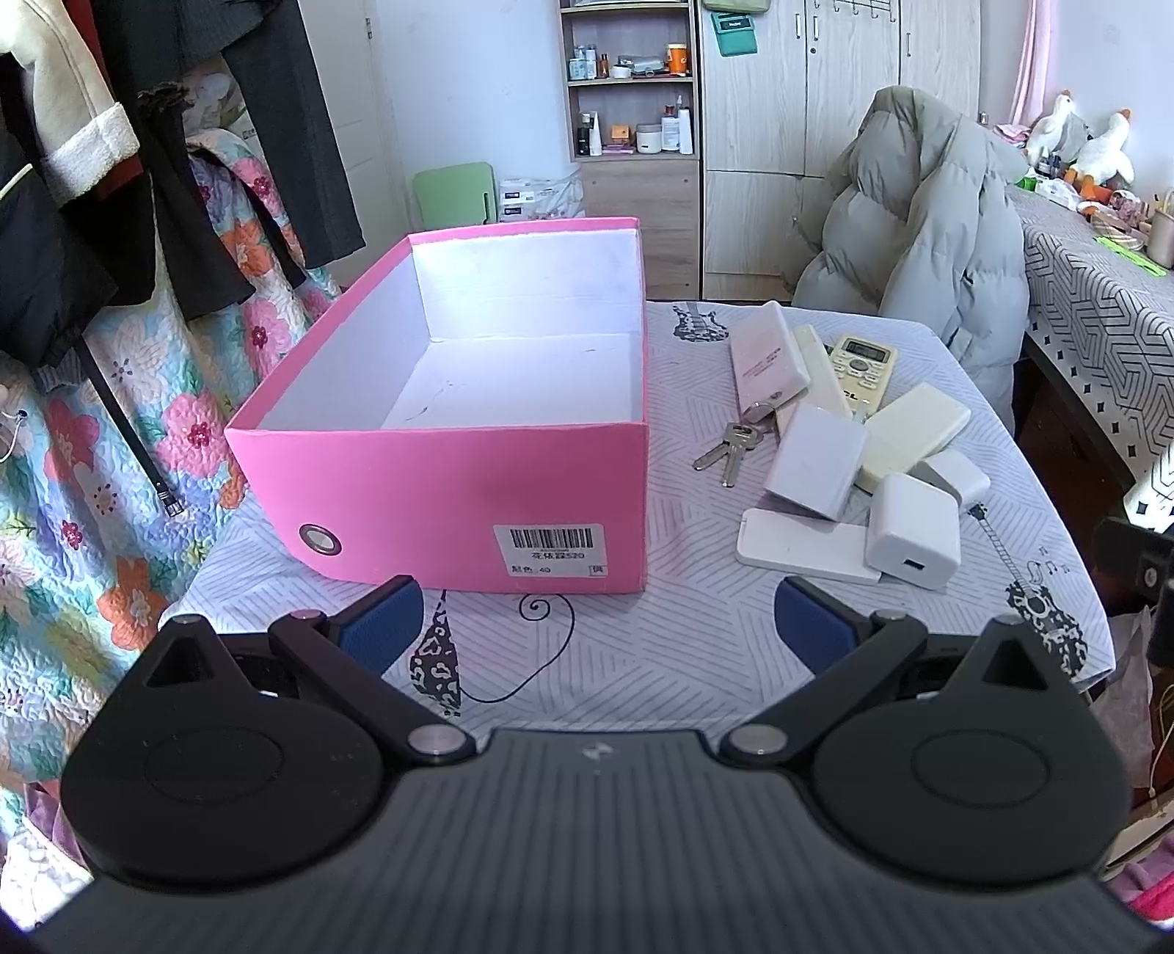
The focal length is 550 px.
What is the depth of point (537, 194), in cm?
206.0
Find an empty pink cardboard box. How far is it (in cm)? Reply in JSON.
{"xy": [470, 492], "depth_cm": 22.6}
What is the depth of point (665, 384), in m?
0.417
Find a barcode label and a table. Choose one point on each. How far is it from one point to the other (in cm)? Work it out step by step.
Barcode label: at (552, 549), depth ≈ 24.7 cm
Table: at (661, 661), depth ≈ 23.8 cm
Offset across the image ≈ 7.3 cm
Depth offset = 24.7 - 23.8 = 0.9 cm
Total distance = sqrt(offset across the image^2 + depth offset^2) = sqrt(7.3^2 + 0.9^2) = 7.4 cm
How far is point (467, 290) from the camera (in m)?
0.459
